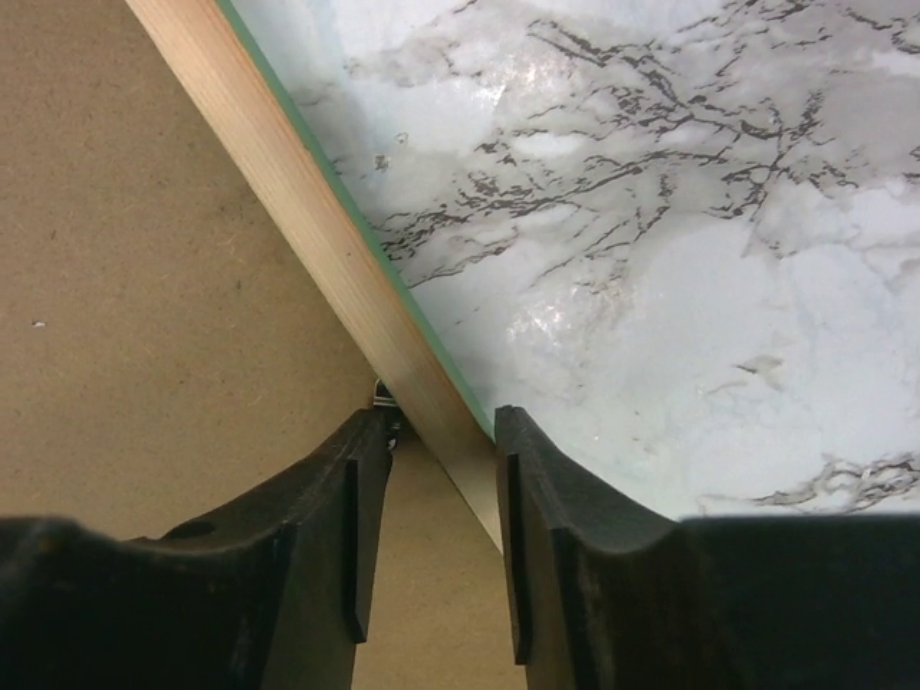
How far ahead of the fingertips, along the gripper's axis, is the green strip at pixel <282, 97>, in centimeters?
4.2
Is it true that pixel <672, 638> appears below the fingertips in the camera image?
yes
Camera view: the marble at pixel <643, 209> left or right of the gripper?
right
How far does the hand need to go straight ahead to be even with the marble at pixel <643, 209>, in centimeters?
4.4
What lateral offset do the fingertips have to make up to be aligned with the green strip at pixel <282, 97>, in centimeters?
left 3.4
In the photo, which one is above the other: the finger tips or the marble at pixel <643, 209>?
the marble at pixel <643, 209>
